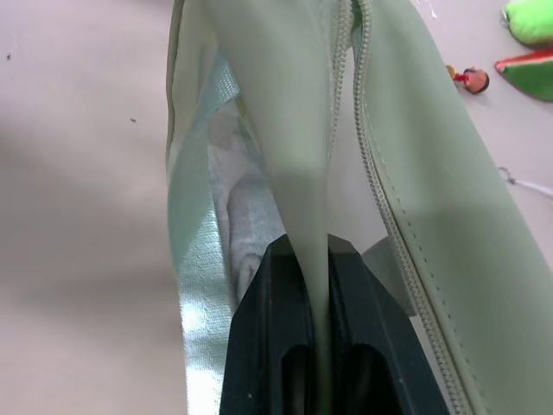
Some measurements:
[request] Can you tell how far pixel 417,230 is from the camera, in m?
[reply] 0.09 m
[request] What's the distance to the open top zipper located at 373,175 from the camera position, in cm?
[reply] 9 cm
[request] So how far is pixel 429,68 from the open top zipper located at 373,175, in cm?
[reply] 4 cm
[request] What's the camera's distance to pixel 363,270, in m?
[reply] 0.07 m
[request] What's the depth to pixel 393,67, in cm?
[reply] 10 cm
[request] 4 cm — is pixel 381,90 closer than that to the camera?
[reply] No
